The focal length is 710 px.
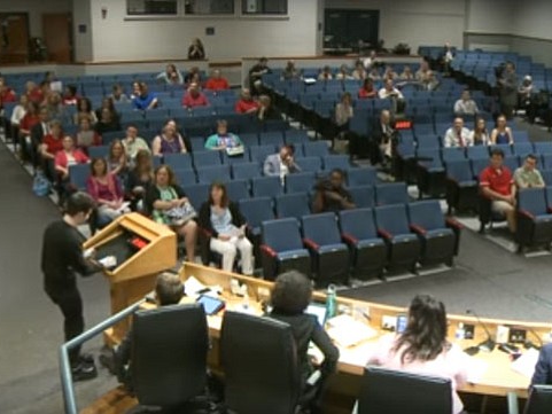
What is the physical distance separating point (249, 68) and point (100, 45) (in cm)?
385

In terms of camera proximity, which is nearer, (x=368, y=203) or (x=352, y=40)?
(x=368, y=203)

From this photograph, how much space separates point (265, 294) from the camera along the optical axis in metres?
5.00

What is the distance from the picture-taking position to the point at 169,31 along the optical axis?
18745 millimetres

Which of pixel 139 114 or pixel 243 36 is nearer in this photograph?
pixel 139 114

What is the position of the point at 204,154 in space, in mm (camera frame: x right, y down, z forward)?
(-950, -705, 9391)

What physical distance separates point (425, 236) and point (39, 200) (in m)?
5.18

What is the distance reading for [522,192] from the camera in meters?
8.34

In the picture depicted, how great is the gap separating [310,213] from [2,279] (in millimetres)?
3284

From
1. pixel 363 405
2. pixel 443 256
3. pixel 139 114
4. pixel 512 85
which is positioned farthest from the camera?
pixel 512 85

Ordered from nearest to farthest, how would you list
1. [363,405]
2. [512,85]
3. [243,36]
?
1. [363,405]
2. [512,85]
3. [243,36]

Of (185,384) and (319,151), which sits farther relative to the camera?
(319,151)

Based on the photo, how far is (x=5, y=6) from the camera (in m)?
18.3

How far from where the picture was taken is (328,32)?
921 inches

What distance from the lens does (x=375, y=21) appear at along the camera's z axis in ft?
76.6

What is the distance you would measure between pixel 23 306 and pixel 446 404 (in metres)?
4.34

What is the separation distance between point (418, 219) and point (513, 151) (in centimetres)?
354

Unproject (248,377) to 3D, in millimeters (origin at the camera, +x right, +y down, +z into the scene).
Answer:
(-145, 897, 3698)

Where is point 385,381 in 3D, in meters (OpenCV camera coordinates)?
(0.51, 0.81, 3.32)

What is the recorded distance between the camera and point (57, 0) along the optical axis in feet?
62.2

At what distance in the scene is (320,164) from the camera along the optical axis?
949 centimetres

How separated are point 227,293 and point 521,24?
19.5m

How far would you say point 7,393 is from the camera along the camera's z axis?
16.2 feet
